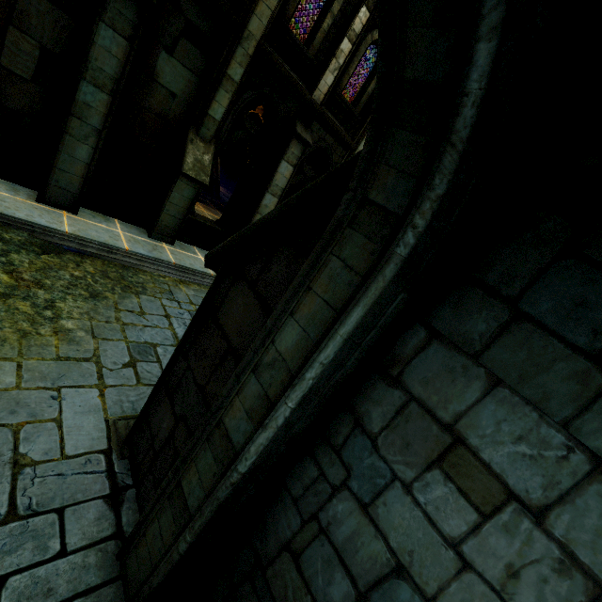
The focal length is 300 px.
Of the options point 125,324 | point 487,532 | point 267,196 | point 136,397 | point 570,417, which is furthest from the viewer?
point 267,196

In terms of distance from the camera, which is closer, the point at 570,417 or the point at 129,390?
the point at 570,417

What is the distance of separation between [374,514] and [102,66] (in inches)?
331

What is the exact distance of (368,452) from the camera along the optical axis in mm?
1723

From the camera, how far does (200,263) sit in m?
8.62

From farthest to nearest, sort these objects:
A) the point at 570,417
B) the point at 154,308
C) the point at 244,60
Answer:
the point at 244,60 > the point at 154,308 > the point at 570,417

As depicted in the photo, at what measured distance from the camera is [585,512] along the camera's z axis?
1134mm

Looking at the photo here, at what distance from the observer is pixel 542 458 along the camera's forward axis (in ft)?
4.08

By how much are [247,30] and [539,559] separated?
31.5 feet

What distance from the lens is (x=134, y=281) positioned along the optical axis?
645 cm

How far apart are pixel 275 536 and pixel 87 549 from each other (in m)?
1.80

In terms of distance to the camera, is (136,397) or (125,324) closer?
(136,397)

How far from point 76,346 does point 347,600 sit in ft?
14.4

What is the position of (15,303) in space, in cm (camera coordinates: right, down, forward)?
(-403, 3, 425)

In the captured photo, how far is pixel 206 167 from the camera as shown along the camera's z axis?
311 inches

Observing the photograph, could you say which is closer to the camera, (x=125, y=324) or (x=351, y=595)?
(x=351, y=595)

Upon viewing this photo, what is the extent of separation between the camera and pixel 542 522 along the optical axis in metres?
1.21

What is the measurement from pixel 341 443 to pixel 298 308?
873 millimetres

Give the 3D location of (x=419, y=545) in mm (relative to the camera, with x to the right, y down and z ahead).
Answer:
(581, 1192, 1470)

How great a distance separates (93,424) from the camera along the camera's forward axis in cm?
345

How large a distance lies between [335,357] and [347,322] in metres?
0.24

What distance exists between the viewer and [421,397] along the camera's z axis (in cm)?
159

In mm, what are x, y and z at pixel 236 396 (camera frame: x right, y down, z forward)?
(-427, 633, 1995)
